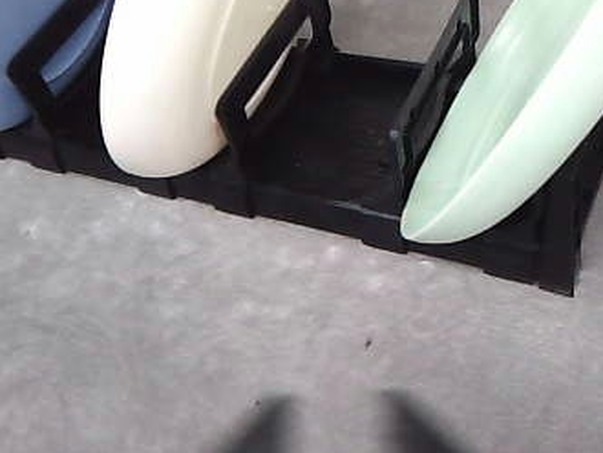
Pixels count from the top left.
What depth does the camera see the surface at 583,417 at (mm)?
The camera is 323 mm from the surface at 583,417.

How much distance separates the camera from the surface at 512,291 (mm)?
Maybe 367 mm.

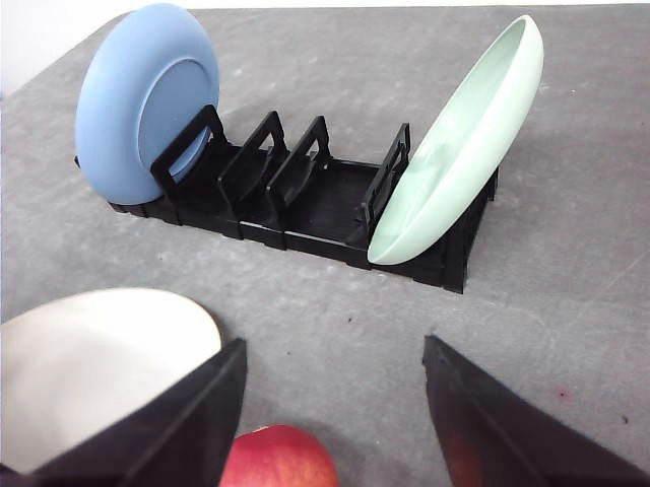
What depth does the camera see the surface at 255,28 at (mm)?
The camera is 759 mm from the surface at 255,28.

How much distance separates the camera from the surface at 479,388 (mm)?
Maybe 95 mm.

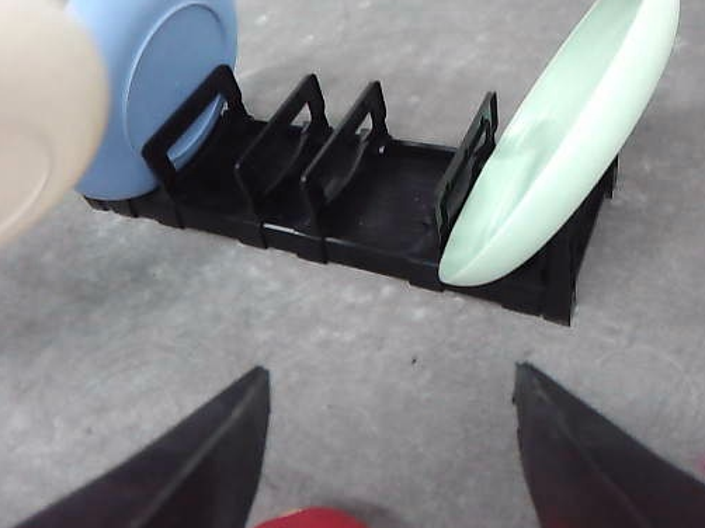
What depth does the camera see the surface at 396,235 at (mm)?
The camera is 431 mm from the surface at 396,235.

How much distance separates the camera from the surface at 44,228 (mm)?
Maybe 537 mm.

